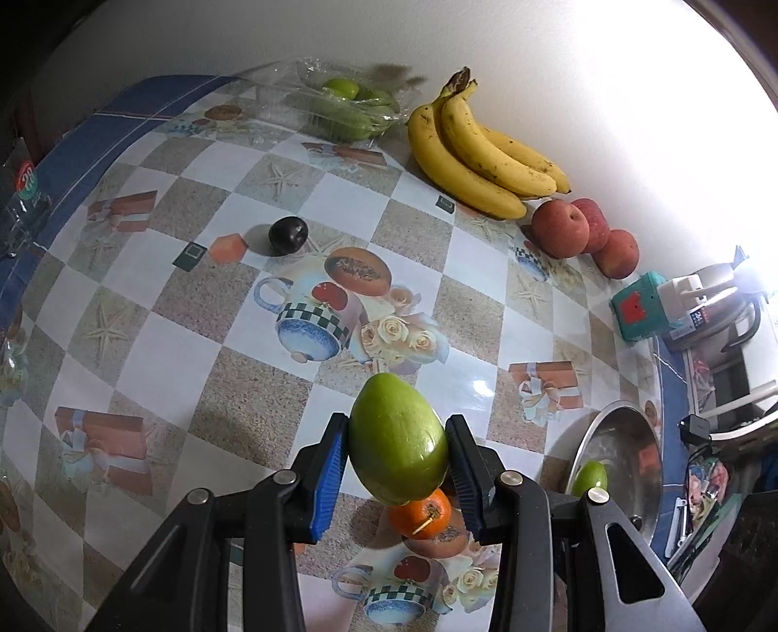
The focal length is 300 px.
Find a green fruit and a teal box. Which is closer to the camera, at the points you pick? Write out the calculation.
Green fruit: pixel (398, 446), depth ≈ 10.2 cm
Teal box: pixel (638, 308), depth ≈ 30.8 cm
Compare the depths: 10.2 < 30.8
Answer: green fruit
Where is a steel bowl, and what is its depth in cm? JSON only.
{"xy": [620, 437], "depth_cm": 26.4}
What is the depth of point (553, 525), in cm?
6.3
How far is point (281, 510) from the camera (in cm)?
6.4
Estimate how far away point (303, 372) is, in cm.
18.8
